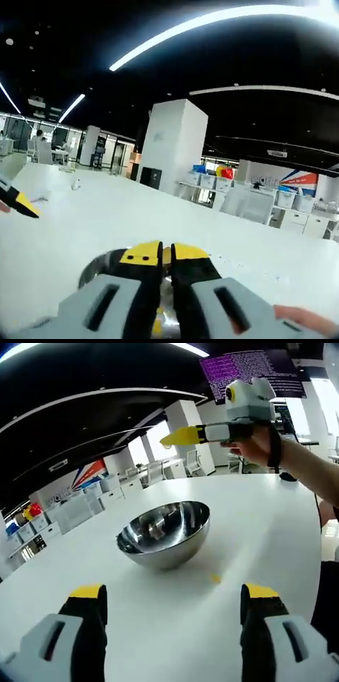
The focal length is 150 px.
Camera-to-surface at (123, 69) range? (in cm) Round it. Just the number. -> 239
What's the depth to the bowl at (97, 263)? (in cm) Round it. Just the number. -> 16
From the camera's viewpoint, is the surface at (116, 192) closer in than the surface at (243, 244)? Return a boolean. -> False
Any idea how far the bowl at (97, 263) is from the surface at (123, 69)? (in cm) Round it. Just the number. -> 319
Between the surface at (163, 291) and the surface at (73, 214), which is at greater depth? -> surface at (73, 214)
Distance between the surface at (243, 244) and the surface at (73, 214) please
(in cm) Round it. Just the number. -> 65
Pick the nearer of the surface at (126, 78) and the surface at (237, 82). -> surface at (237, 82)
how far is it the surface at (116, 192) to the surface at (163, 291)
(in cm) Round it. Just the number. -> 84
